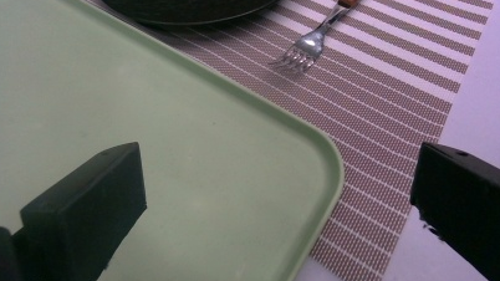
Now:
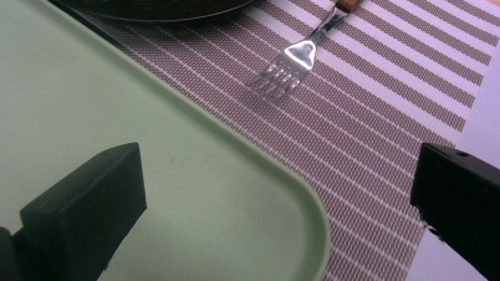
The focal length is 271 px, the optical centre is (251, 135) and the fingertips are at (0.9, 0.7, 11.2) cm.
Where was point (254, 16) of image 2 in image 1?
[270, 17]
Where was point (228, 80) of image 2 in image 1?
[253, 65]
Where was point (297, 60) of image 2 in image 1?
[309, 47]
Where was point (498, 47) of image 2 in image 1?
[487, 25]
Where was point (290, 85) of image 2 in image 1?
[305, 66]
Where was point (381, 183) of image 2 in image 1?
[387, 135]
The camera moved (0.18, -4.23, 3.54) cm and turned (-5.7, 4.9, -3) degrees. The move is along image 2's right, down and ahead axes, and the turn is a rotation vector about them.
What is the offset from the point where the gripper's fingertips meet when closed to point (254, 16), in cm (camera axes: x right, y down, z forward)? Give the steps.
Same point in image 1: (270, 17)
Lens distortion: small
Without the rotation = (270, 17) rotated by (5.7, -4.9, 3) degrees = (254, -16)
Shift in y = -16 - 16 = -32 px
Pixels from centre = -16 - 135 = -151 px
Depth = (focal length × move down - pixels from centre × move ahead) / shift = (271 × (-4.23) - (-151) × 3.54) / (-32) = (-1146.33 - (-534.54)) / (-32) = -611.79 / (-32) = 19.1 cm
Right of the camera = (x - centre x) × depth / focal length = (254 - 251) × 19.1 / 271 = 0.2 cm
Down from the camera = (y - centre y) × depth / focal length = (16 - 135) × 19.1 / 271 = -8.4 cm
From the fingertips = (right, down, depth) - fingertips = (0.2, -8.4, 19.1) - (0.9, 0.7, 11.2) = (-0.7, -9.1, 7.9) cm
If I closed now, would that point be between the fingertips? no
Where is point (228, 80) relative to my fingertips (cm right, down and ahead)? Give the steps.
Same point in image 1: (253, 65)
Lens distortion: small
Without the rotation = (253, 65) rotated by (5.7, -4.9, 3) degrees = (234, 35)
Shift in y = 35 - 80 = -45 px
Pixels from centre = 35 - 135 = -100 px
Depth = (focal length × move down - pixels from centre × move ahead) / shift = (271 × (-4.23) - (-100) × 3.54) / (-45) = (-1146.33 - (-354)) / (-45) = -792.33 / (-45) = 17.6 cm
Right of the camera = (x - centre x) × depth / focal length = (228 - 251) × 17.6 / 271 = -1.5 cm
Down from the camera = (y - centre y) × depth / focal length = (80 - 135) × 17.6 / 271 = -3.6 cm
From the fingertips = (right, down, depth) - fingertips = (-1.5, -3.6, 17.6) - (0.9, 0.7, 11.2) = (-2.4, -4.3, 6.4) cm
If I closed now, would that point be between the fingertips? no
